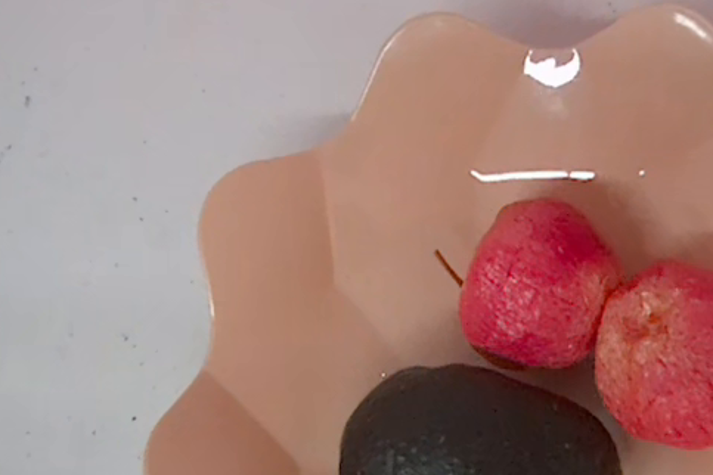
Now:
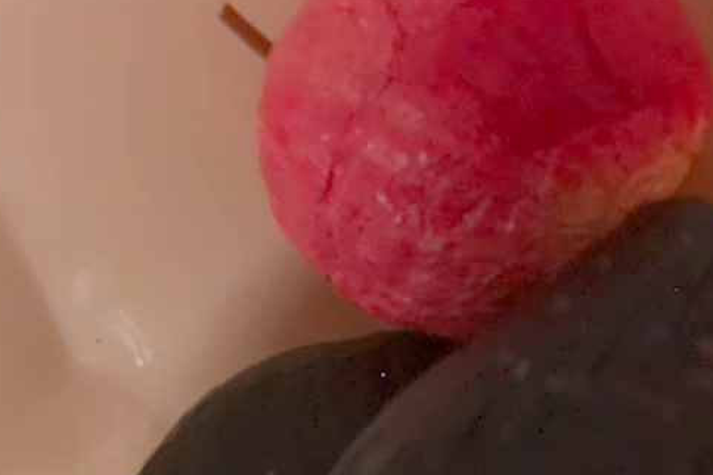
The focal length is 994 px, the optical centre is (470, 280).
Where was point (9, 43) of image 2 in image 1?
[347, 152]
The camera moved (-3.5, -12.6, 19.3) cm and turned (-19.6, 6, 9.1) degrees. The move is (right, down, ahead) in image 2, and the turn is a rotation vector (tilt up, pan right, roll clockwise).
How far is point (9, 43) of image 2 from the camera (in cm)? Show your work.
In image 1: (347, 152)
Lens distortion: small, but non-square pixels can throw off triangulation
Estimated depth: about 14.3 cm
